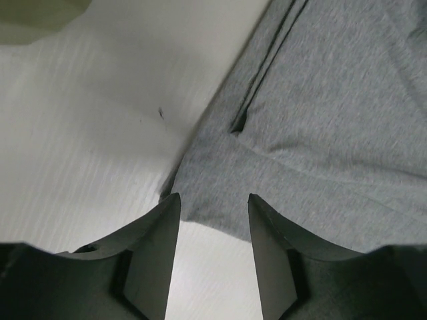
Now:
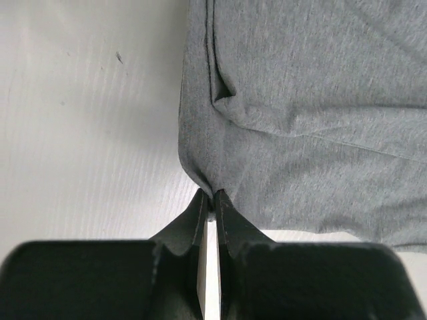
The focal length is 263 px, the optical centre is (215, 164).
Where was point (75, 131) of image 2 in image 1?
[99, 178]
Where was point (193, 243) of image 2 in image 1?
on the gripper
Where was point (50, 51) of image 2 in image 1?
[86, 97]
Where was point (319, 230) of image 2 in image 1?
hidden
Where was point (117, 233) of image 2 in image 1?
hidden
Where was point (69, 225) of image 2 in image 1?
hidden
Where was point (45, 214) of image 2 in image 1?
hidden
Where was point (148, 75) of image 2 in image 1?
[188, 132]
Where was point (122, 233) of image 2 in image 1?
hidden
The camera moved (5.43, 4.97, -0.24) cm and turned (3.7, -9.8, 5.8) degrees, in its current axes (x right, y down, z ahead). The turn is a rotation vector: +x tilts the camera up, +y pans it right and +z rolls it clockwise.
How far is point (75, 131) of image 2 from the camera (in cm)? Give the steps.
In image 1: (99, 178)
Lens distortion: small
Without the rotation = (99, 178) rotated by (-3.7, 9.8, -5.8) degrees = (151, 203)
Parallax in x = 151 - 75 = 76 px
Pixels from centre = 151 - 215 = -64 px
Depth = (focal length × move right - pixels from centre × move ahead) / parallax = (263 × 5.43 - (-64) × (-0.24)) / 76 = (1428.09 - 15.36) / 76 = 1412.73 / 76 = 18.6 cm
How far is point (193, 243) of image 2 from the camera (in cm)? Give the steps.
In image 1: it moves with the camera, so can't triangulate
Depth ≈ 7.5 cm
